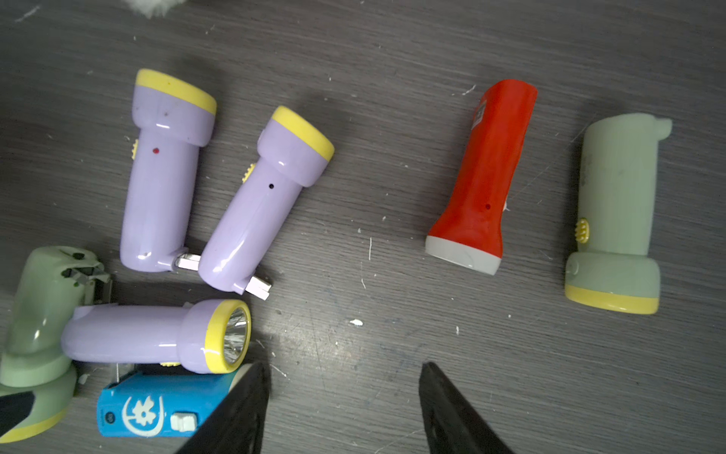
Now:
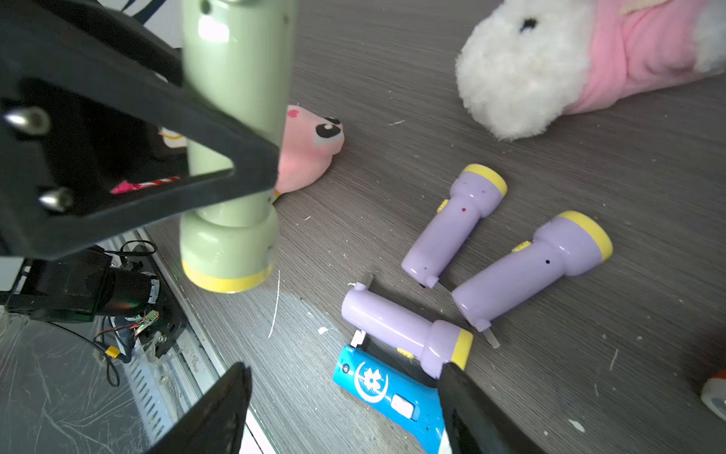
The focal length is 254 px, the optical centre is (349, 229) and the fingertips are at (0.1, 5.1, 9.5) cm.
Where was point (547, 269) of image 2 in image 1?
[276, 195]
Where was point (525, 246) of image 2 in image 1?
[250, 171]
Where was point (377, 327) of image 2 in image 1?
[124, 353]
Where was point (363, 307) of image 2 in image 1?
[97, 337]
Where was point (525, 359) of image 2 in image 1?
[304, 288]
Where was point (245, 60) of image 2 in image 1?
out of view
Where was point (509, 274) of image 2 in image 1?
[241, 218]
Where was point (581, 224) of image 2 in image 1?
[289, 123]
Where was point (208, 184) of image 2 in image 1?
out of view
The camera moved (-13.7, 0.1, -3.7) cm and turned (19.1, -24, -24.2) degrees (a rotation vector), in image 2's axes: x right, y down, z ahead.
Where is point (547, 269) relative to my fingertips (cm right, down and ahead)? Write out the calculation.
In image 1: (276, 195)
Lens distortion: small
Corrected for the turn = (276, 195) rotated by (-19.1, 24, 24.2) degrees = (384, 275)
Parallax in x = 384 - 547 = -163 px
Pixels from centre = 384 - 349 = 35 px
Depth = (focal length · move right - pixels from centre · move ahead) / parallax = (254 · (-13.7) - 35 · (-3.7)) / (-163) = (-3479.8 - (-129.5)) / (-163) = -3350.3 / (-163) = 20.6 cm
Right of the camera ≈ 16.1 cm
Down from the camera ≈ 3.1 cm
From the fingertips = (right, down, depth) - fingertips = (16.1, 3.1, 20.6) - (0.1, 5.1, 9.5) = (16.0, -2.0, 11.1) cm
Between the fingers? no
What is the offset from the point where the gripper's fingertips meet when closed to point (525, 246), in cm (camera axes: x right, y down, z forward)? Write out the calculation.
In image 1: (250, 171)
Lens distortion: small
Corrected for the turn = (250, 171) rotated by (-19.1, 24, 24.2) degrees = (372, 245)
Parallax in x = 372 - 525 = -153 px
Pixels from centre = 372 - 349 = 23 px
Depth = (focal length · move right - pixels from centre · move ahead) / parallax = (254 · (-13.7) - 23 · (-3.7)) / (-153) = (-3479.8 - (-85.1)) / (-153) = -3394.7 / (-153) = 22.2 cm
Right of the camera = (x - centre x) · depth / focal length = (525 - 349) · 22.2 / 254 = 15.4 cm
Down from the camera = (y - centre y) · depth / focal length = (246 - 229) · 22.2 / 254 = 1.5 cm
From the fingertips = (right, down, depth) - fingertips = (15.4, 1.5, 22.2) - (0.1, 5.1, 9.5) = (15.3, -3.6, 12.7) cm
Between the fingers? no
